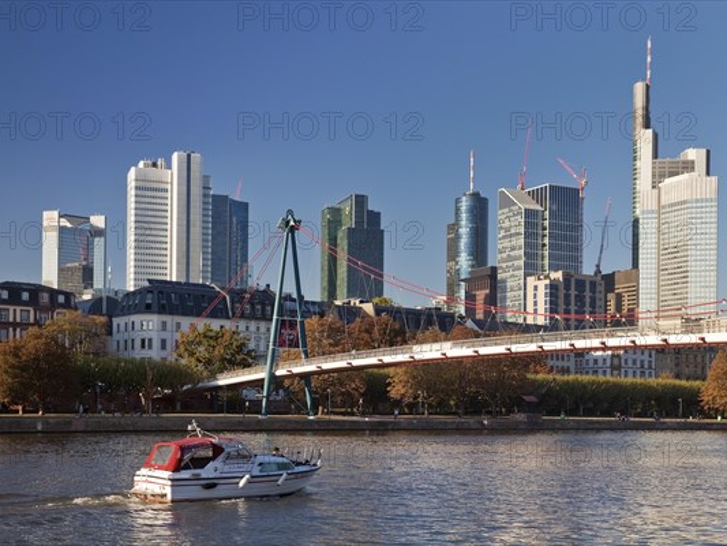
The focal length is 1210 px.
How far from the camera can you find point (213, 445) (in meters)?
52.1

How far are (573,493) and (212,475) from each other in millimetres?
17589

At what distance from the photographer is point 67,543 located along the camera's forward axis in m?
39.9

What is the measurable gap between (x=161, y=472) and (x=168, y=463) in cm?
60

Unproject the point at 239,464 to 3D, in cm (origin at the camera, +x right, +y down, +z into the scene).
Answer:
(-539, 832, 5235)

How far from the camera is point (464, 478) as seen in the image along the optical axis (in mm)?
62874

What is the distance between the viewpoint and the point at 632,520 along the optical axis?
4828cm

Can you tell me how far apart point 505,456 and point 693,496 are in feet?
73.5

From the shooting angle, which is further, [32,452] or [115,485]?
[32,452]

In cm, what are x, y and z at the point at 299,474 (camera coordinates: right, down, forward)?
(-287, 900, 5389)

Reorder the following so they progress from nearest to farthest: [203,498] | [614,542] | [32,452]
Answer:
1. [614,542]
2. [203,498]
3. [32,452]

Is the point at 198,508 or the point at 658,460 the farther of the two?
the point at 658,460

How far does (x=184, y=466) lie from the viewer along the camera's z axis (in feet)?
167

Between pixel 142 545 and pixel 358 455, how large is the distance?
35948 millimetres

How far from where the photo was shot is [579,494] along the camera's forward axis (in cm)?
5672

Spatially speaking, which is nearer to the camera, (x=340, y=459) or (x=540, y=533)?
(x=540, y=533)

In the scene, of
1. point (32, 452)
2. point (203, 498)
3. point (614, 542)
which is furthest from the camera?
point (32, 452)

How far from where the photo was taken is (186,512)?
157 ft

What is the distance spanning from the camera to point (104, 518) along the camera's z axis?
45.2 metres

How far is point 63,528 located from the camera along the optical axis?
4254 centimetres

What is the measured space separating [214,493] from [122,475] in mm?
9131

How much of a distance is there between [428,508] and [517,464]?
23031 mm

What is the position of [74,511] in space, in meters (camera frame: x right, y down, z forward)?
(-11.11, 9.15, 46.38)
